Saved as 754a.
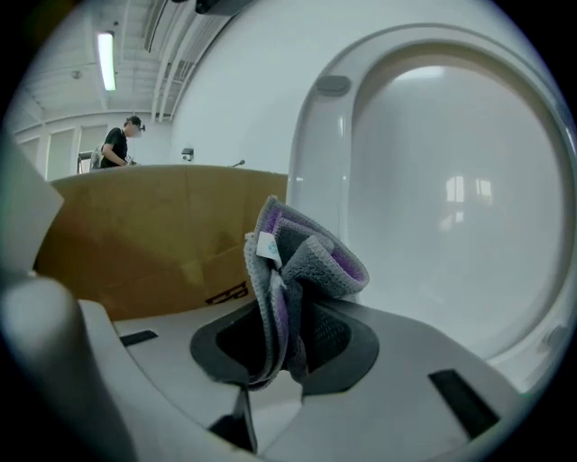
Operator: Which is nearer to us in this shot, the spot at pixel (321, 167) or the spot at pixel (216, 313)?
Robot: The spot at pixel (216, 313) is in front.
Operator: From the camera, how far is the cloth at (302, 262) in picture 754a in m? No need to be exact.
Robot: About 0.08 m.
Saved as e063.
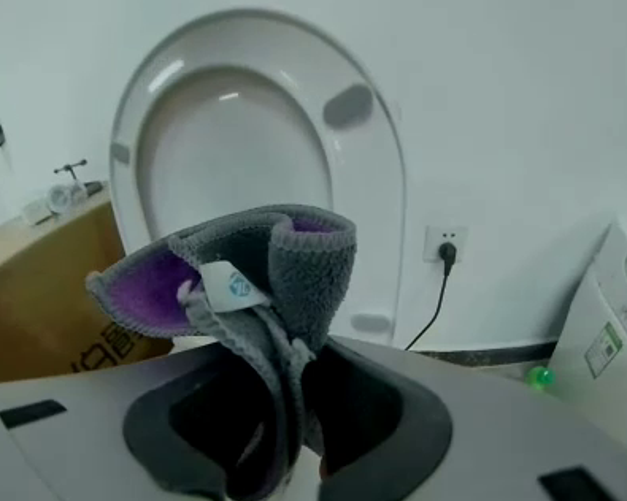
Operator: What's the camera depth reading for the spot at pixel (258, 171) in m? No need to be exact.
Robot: Looks like 0.22 m.
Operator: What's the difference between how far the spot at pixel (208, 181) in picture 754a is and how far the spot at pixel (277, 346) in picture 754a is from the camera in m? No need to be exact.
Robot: That's about 0.08 m.
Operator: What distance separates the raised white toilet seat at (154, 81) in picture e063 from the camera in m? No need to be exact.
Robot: About 0.18 m from the camera.
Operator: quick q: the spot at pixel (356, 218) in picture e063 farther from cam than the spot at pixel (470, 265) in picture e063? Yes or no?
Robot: No.
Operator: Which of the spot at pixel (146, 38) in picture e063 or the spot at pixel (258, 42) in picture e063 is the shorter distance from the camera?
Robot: The spot at pixel (258, 42) in picture e063 is in front.
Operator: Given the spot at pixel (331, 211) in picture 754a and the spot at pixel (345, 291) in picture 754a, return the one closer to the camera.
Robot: Looks like the spot at pixel (345, 291) in picture 754a.
